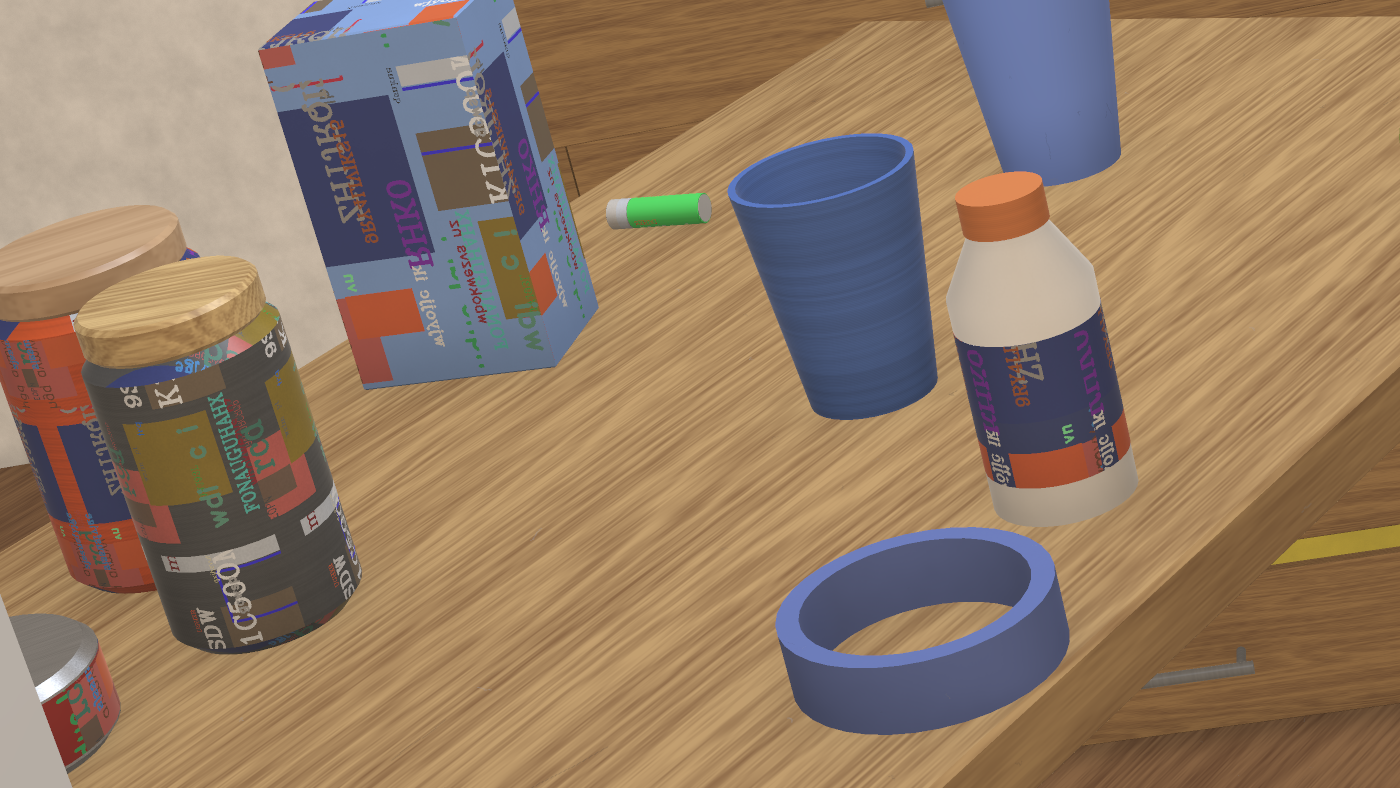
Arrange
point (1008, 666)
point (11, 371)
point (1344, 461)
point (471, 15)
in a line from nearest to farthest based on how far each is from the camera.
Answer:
point (1008, 666) → point (1344, 461) → point (11, 371) → point (471, 15)

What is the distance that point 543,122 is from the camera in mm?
1329

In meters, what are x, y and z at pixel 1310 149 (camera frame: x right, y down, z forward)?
(0.264, -0.106, 1.330)

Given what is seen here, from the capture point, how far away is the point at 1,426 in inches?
151.93

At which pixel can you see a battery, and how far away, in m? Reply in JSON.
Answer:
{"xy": [659, 211], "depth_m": 1.438}

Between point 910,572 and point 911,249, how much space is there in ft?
0.598

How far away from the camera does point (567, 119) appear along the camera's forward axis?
2.412 metres

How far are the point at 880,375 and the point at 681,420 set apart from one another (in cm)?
9.4

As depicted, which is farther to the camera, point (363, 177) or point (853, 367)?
point (363, 177)

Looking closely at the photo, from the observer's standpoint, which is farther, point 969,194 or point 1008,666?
point 969,194

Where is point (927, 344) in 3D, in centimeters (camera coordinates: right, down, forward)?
(8.8, -1.9, 118.4)

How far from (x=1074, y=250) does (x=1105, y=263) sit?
0.230m

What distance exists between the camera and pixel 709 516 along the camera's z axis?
1.135 m

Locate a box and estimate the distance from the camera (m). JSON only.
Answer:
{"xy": [431, 186], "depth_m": 1.291}

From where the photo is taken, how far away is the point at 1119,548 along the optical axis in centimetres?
103.1

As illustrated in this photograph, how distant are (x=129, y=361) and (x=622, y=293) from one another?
0.343 m

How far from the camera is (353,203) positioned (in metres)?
1.305

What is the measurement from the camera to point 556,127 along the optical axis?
2.417 meters

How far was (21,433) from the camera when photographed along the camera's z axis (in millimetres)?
1191
